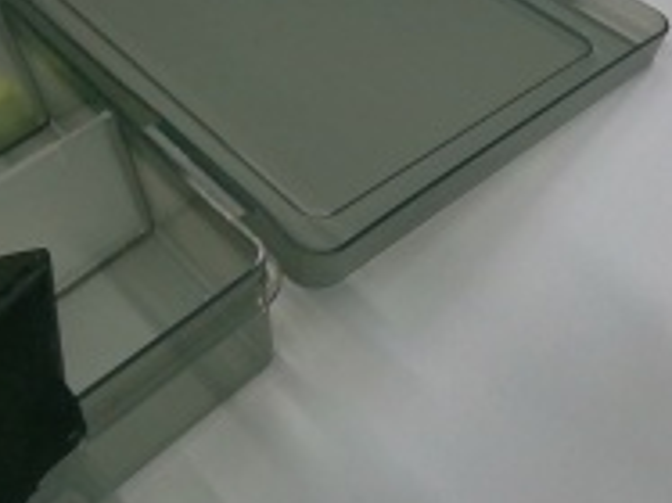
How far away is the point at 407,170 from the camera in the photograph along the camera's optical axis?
195 millimetres

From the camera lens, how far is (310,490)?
0.156 meters

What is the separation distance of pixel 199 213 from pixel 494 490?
0.260 ft

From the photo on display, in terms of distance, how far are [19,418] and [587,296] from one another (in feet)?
0.433

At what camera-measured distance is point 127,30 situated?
229 millimetres

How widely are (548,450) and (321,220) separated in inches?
2.89

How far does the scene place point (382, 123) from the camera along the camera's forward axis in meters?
0.206

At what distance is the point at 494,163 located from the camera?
0.649ft

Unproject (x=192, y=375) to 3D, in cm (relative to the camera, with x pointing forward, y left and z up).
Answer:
(15.0, 2.7, -2.4)

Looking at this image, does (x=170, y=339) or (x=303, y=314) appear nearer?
(x=170, y=339)

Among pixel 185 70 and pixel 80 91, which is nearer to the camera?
pixel 80 91

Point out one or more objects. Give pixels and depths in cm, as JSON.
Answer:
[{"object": "flat hinged lid", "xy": [285, 19], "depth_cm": 23.1}]

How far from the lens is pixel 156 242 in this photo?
0.187 metres

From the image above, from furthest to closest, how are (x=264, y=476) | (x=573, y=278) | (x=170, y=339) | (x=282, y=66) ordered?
(x=282, y=66)
(x=573, y=278)
(x=264, y=476)
(x=170, y=339)

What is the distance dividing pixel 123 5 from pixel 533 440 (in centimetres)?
17.2

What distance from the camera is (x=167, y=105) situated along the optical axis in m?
0.212

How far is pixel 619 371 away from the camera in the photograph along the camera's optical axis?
0.549 feet

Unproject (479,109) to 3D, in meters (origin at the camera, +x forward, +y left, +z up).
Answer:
(0.207, -0.038, 0.038)
